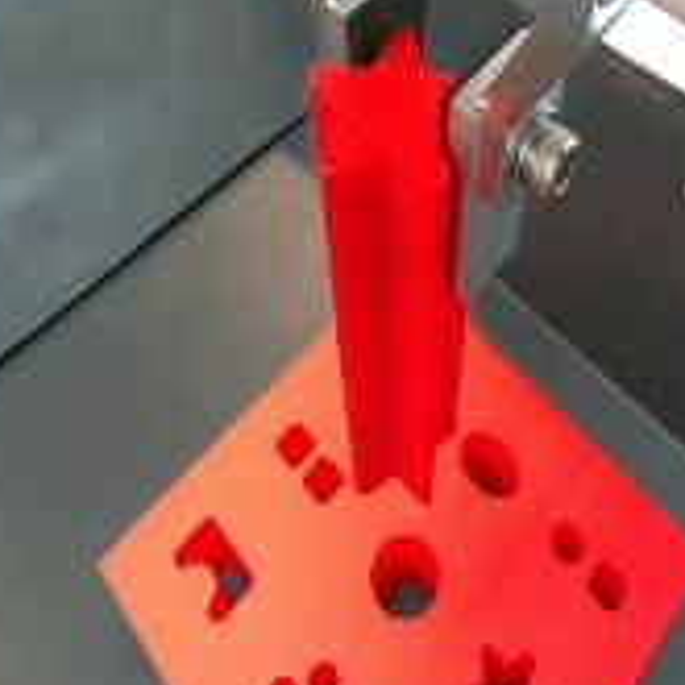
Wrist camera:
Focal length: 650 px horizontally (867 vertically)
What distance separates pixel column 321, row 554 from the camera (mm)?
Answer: 343
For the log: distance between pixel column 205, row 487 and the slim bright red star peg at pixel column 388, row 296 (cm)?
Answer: 25.2
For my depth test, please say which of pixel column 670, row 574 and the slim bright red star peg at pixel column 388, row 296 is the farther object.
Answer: pixel column 670, row 574
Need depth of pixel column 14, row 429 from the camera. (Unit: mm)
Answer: 457
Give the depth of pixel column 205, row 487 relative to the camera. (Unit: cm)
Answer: 36.7
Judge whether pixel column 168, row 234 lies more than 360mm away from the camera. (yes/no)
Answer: Yes.
